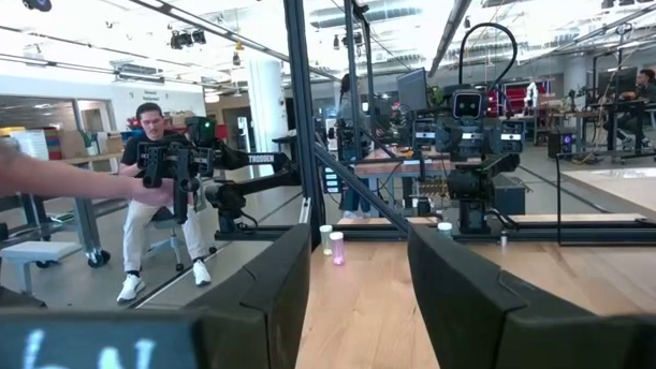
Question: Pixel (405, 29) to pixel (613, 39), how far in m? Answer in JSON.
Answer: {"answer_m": 2.79}

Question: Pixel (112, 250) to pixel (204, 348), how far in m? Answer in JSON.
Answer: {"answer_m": 4.16}

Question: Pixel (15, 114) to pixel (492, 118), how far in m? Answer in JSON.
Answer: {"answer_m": 5.41}

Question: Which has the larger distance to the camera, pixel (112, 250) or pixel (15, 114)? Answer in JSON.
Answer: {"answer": "pixel (15, 114)"}

